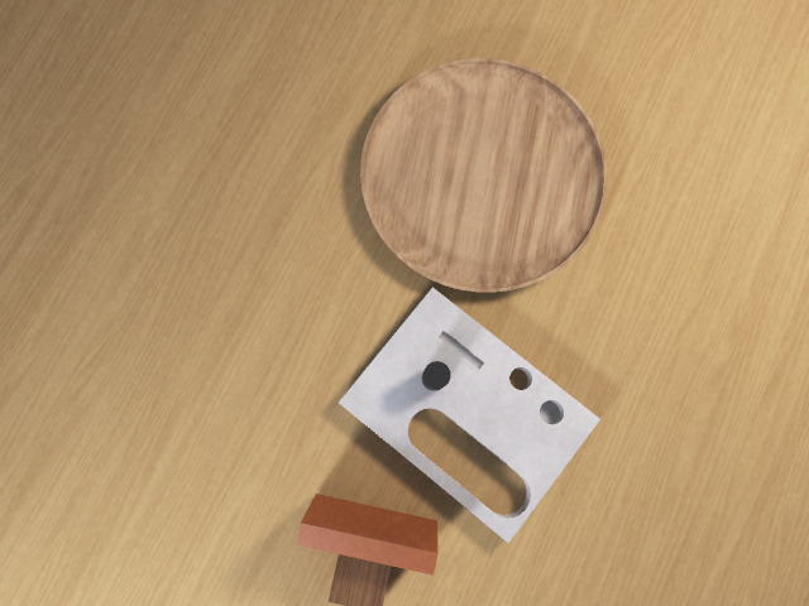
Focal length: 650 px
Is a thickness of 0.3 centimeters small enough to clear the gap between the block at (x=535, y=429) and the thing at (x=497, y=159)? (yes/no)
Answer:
Yes
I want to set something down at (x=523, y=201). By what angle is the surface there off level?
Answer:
Roughly 0°
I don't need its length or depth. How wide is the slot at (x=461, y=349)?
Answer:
Roughly 0.9 centimeters
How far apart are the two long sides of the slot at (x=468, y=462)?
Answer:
Roughly 4.3 centimeters
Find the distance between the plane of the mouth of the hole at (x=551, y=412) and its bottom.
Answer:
Roughly 1.7 centimeters
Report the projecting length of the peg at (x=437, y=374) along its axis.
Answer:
Roughly 4.4 centimeters
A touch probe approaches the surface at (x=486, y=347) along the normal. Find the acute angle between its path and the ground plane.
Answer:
Roughly 90°
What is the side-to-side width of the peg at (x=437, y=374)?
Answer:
Roughly 2.4 centimeters
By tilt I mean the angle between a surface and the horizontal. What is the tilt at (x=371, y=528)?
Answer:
Roughly 77°
